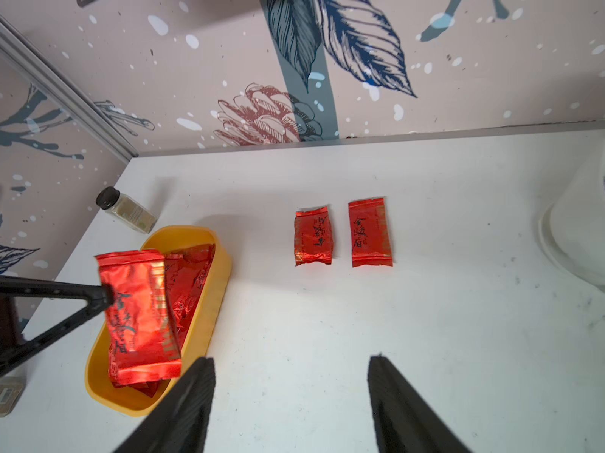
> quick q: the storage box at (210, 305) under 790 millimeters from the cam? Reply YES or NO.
YES
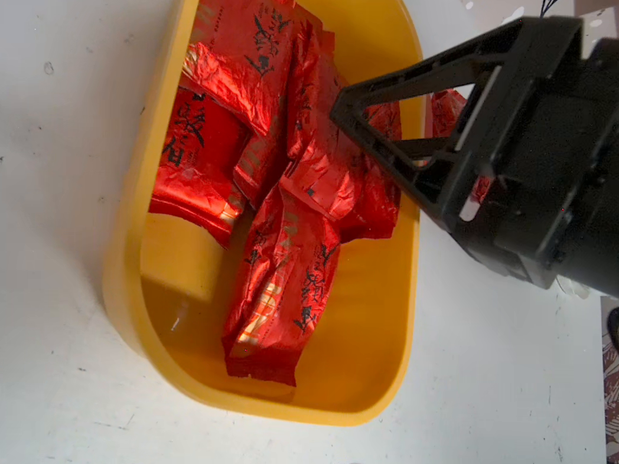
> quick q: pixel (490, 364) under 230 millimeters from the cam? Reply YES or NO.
NO
